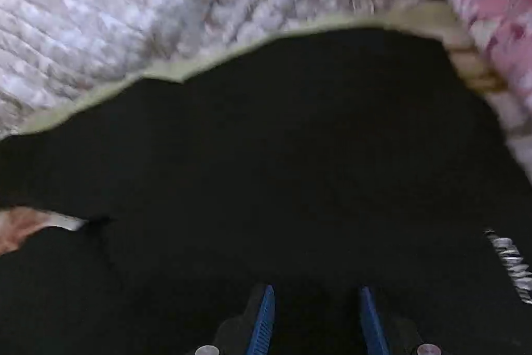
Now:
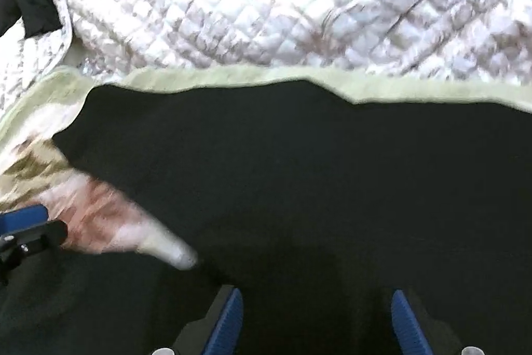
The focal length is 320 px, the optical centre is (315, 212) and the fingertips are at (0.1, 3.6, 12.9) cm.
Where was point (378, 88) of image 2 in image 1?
[199, 63]
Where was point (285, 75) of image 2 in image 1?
[131, 80]
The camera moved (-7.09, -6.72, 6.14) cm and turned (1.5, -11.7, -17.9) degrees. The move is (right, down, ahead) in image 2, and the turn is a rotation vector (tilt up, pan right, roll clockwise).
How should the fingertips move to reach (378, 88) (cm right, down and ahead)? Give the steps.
In image 1: (199, 63)
Lens distortion: too large to triangulate
Estimated depth ≈ 29.4 cm
Right of the camera ≈ 6.2 cm
Down from the camera ≈ -12.2 cm
Offset = (right, down, depth) - fingertips = (6.2, -12.2, 29.4) - (0.1, 3.6, 12.9) = (6.1, -15.8, 16.5) cm
Between the fingers? no
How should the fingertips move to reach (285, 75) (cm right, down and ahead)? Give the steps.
In image 1: (131, 80)
Lens distortion: too large to triangulate
Estimated depth ≈ 32.0 cm
Right of the camera ≈ -3.1 cm
Down from the camera ≈ -14.7 cm
Offset = (right, down, depth) - fingertips = (-3.1, -14.7, 32.0) - (0.1, 3.6, 12.9) = (-3.2, -18.3, 19.1) cm
Between the fingers? no
